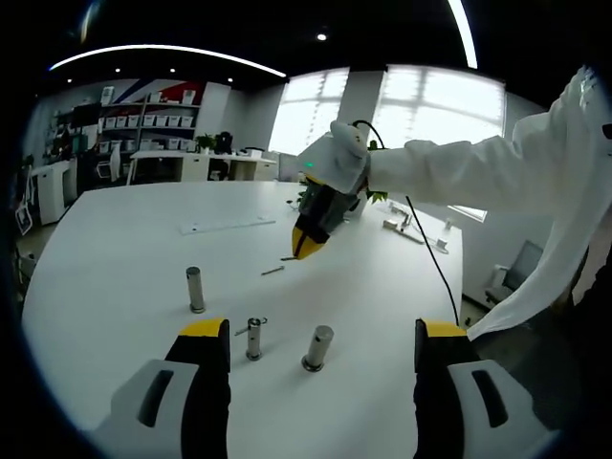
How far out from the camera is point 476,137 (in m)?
1.612

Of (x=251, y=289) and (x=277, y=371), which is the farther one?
(x=251, y=289)

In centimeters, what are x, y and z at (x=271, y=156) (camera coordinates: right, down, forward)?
(-100.1, -161.9, 396.8)

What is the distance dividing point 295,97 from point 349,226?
3.895m

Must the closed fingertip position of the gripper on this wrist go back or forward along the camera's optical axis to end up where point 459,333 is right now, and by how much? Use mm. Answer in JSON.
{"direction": "back", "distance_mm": 38}

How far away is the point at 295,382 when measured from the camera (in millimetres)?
179

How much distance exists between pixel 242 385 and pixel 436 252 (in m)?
0.798

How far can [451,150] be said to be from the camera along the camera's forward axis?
0.210 metres

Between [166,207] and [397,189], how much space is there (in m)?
0.652

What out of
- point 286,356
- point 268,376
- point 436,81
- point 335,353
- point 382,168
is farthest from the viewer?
point 436,81

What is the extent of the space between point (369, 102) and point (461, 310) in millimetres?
2915

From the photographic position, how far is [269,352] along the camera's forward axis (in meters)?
0.210

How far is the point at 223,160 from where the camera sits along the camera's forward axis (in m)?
3.594

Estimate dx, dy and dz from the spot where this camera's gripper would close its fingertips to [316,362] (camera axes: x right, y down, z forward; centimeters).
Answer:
(-0.7, 8.9, 8.2)

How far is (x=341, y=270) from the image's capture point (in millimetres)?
442

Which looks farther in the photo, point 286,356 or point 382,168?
point 382,168

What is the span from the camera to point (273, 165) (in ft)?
10.530

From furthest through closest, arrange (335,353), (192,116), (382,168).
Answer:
(192,116), (382,168), (335,353)

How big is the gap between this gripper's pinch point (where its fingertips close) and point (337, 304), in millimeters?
224

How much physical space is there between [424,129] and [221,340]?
2.732m

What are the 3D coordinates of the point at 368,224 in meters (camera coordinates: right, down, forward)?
(0.216, -0.039, 0.858)

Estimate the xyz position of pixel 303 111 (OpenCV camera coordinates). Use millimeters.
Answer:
(-288, -2327, 3362)

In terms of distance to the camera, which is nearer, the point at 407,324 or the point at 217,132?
the point at 407,324

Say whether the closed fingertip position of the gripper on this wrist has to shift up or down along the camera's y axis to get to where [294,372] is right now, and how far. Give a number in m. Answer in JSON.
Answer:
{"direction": "down", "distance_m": 0.101}

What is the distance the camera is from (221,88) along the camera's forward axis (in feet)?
12.603

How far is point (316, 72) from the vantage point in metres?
3.009

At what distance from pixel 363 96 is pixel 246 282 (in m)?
3.081
